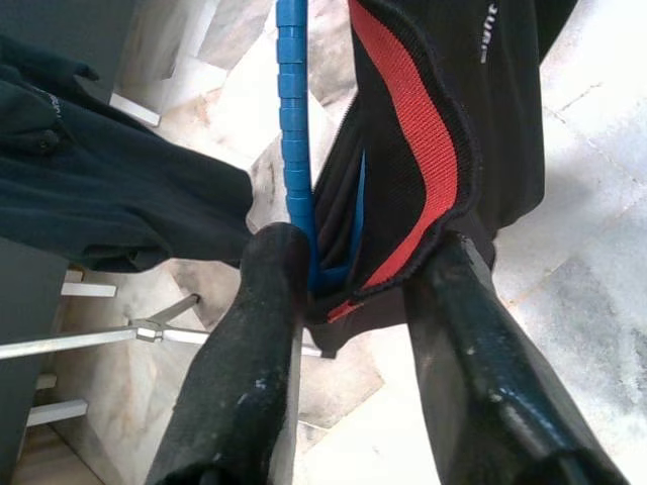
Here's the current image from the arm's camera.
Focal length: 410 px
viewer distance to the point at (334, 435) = 76.2cm.
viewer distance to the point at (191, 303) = 93.4cm.
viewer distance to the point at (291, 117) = 10.3cm.
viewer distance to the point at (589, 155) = 59.0cm.
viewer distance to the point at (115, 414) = 119.6cm.
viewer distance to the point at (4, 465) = 96.0cm.
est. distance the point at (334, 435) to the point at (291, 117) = 77.0cm.
